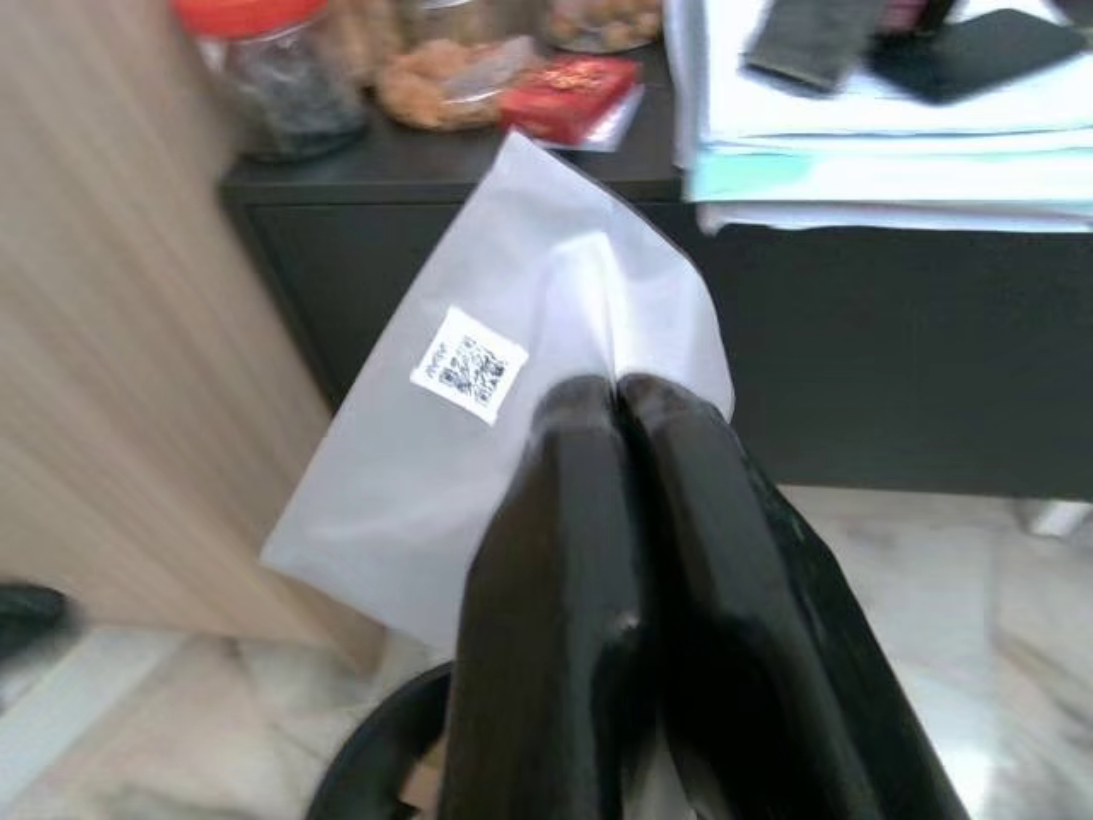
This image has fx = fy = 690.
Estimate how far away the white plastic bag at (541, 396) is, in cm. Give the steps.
Actual size ≈ 8.3 cm
Endpoints: (391, 628), (650, 228)
Size in pixels = √((650 - 391)² + (628 - 228)²) = 477 px
Distance = focal length × actual size / size in pixels = 690 × 8.3 / 477 = 12.0 cm
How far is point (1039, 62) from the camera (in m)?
0.384
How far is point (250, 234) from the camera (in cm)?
52.5
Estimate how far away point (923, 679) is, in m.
0.759
